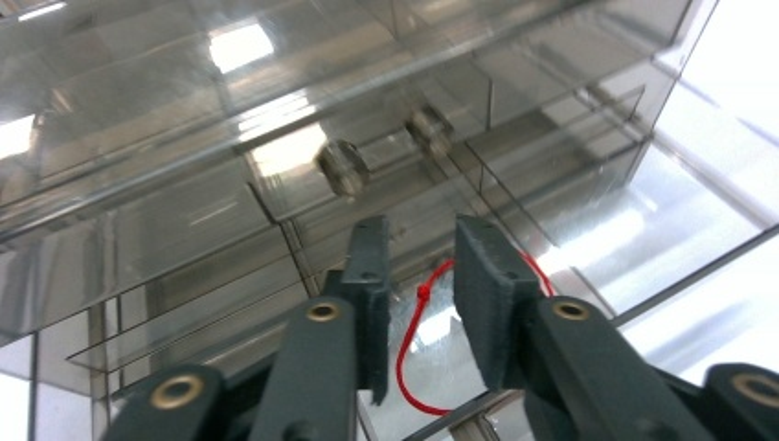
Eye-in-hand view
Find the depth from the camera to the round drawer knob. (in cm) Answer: 10 centimetres.
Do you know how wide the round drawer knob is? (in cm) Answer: 1 centimetre.
